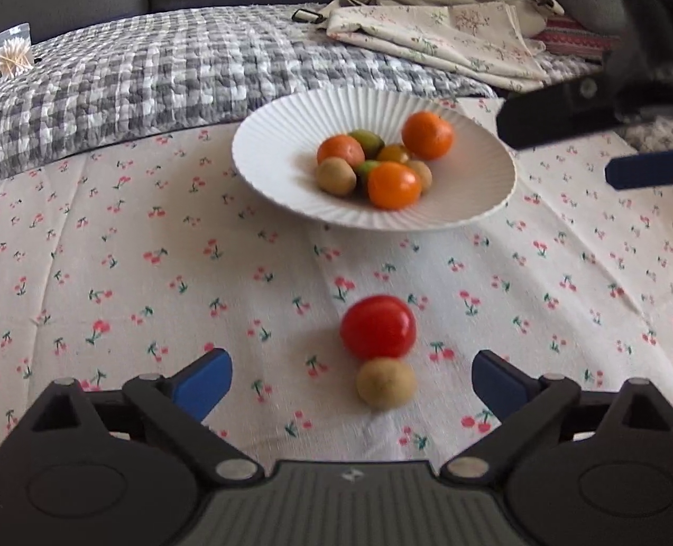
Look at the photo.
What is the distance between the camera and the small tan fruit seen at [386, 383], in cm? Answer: 17.1
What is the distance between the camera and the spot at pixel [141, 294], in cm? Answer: 22.5
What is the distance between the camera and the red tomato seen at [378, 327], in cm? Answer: 18.6
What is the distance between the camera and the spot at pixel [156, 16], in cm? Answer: 60.8
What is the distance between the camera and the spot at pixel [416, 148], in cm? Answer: 29.6
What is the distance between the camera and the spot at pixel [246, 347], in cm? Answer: 20.4
